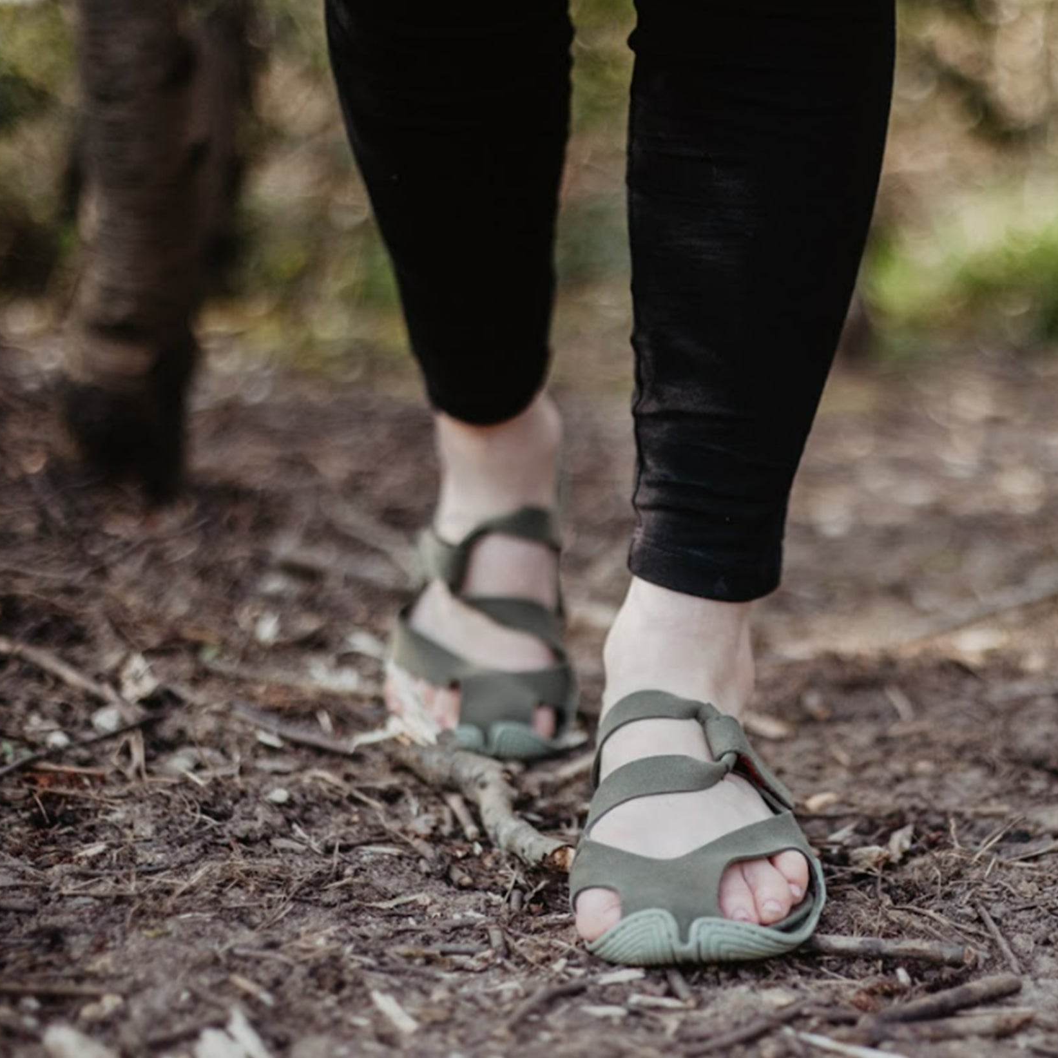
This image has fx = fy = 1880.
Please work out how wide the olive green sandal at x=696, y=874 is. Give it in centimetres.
9.6 centimetres

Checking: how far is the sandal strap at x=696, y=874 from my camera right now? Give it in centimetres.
75.9 centimetres

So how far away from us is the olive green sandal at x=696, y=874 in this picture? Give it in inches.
29.9 inches

